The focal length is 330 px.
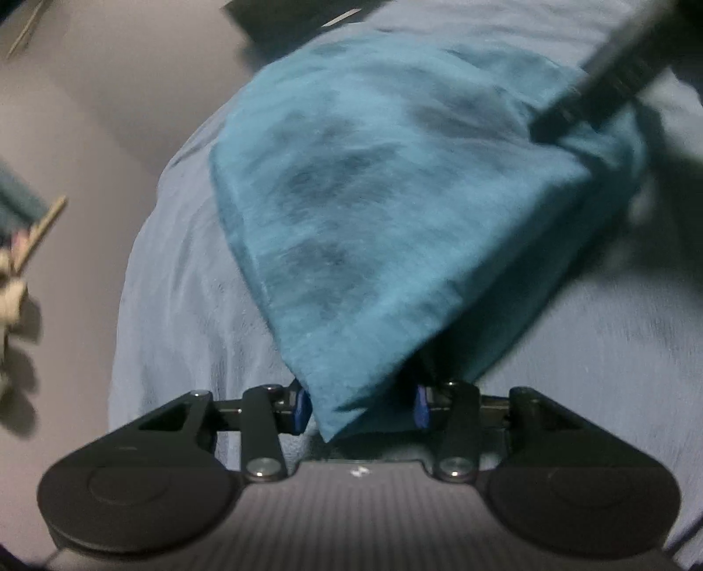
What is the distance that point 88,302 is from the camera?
48.09 inches

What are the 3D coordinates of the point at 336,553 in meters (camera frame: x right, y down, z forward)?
(-0.004, 0.040, 0.039)

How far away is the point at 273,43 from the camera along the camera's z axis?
130.4 centimetres

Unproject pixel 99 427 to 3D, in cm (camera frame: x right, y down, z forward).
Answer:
(-118.8, 60.1, 102.8)

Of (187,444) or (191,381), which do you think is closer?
(187,444)

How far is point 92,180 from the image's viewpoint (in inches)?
55.56

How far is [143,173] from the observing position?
184.7 cm

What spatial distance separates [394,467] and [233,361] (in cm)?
21.4

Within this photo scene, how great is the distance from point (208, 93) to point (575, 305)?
2.194 metres

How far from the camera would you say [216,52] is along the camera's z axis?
4.599ft

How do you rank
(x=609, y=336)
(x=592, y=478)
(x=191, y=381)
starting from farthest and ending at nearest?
(x=191, y=381)
(x=609, y=336)
(x=592, y=478)

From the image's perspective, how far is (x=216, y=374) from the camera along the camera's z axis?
0.792ft

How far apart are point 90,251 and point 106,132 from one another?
1000mm

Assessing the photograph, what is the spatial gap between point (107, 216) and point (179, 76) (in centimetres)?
96.9

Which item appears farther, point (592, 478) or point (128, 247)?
point (128, 247)

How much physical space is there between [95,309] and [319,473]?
1792 mm

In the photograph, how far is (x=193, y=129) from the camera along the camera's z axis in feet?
5.725

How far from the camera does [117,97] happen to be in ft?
4.621

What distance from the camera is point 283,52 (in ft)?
4.460

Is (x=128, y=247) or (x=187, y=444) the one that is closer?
(x=187, y=444)

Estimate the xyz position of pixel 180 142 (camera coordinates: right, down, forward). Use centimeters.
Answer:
(-122.3, -103.1, 178.9)

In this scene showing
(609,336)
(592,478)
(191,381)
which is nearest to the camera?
(592,478)

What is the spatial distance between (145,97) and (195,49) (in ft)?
1.537
